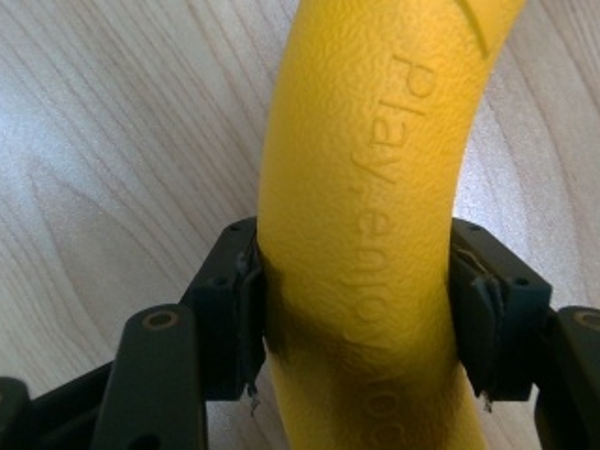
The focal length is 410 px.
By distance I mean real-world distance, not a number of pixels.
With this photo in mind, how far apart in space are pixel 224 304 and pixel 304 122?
3.2 centimetres

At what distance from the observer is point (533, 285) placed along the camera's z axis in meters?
0.065

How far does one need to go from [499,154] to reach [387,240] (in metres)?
0.060

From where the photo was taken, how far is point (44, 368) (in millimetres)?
115

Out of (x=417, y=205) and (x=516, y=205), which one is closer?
(x=417, y=205)

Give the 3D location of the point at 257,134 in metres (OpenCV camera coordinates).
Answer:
(-0.011, -0.023, 0.105)

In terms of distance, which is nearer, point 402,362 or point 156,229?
point 402,362

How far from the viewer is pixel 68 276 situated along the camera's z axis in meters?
0.111

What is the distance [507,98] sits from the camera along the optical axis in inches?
3.99

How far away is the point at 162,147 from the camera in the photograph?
0.348 feet

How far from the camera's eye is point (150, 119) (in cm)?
10.5

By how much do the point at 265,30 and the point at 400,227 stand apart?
6.7 centimetres

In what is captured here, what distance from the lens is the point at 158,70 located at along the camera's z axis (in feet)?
0.340

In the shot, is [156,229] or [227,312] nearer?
[227,312]

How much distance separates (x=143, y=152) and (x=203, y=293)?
5.4cm

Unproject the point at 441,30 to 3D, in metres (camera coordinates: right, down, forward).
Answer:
(0.020, -0.027, 0.055)

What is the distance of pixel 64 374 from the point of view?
0.378ft

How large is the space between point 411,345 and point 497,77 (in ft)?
0.242

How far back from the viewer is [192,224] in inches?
4.28

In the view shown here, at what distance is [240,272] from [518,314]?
47 millimetres

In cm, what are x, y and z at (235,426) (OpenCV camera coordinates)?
(-1.8, 5.8, 11.7)
